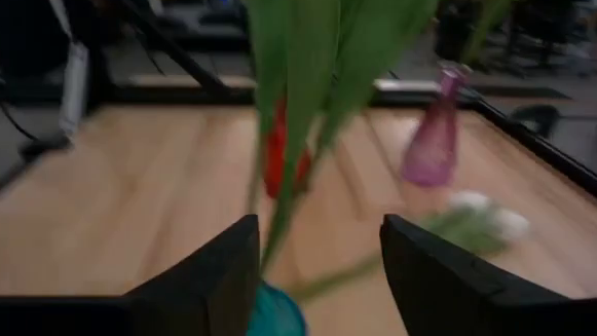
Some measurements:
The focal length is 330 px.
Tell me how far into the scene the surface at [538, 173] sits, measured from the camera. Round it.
The surface at [538, 173] sits about 0.47 meters away.
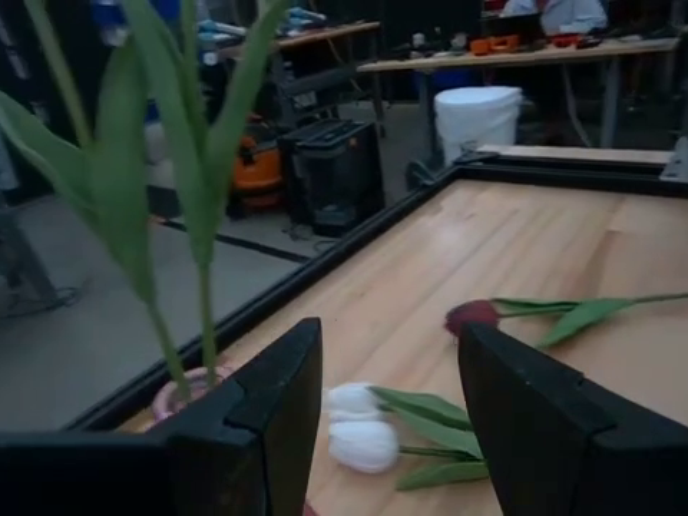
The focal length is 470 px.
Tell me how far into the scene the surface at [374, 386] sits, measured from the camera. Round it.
The surface at [374, 386] sits about 0.35 meters away.
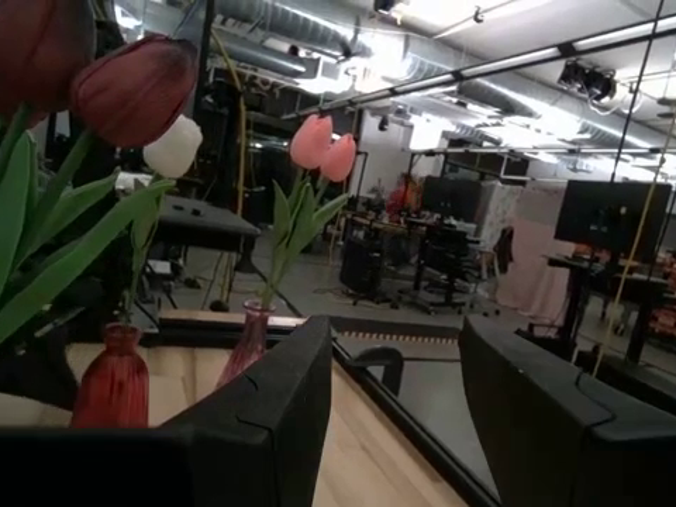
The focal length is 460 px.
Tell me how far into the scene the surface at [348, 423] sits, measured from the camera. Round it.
The surface at [348, 423] sits about 0.56 meters away.
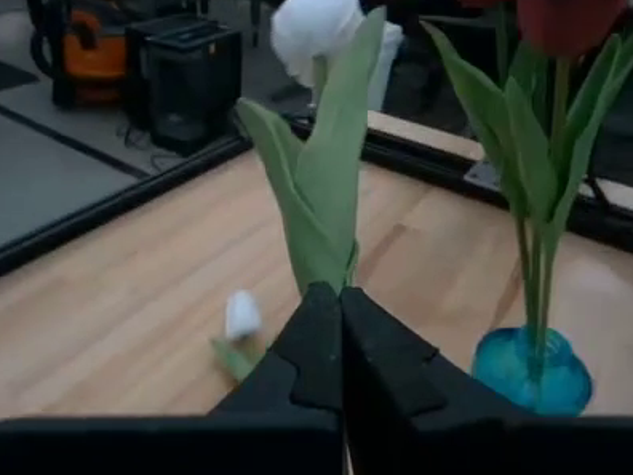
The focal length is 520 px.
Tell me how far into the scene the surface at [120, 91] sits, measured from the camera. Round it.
The surface at [120, 91] sits about 2.68 meters away.
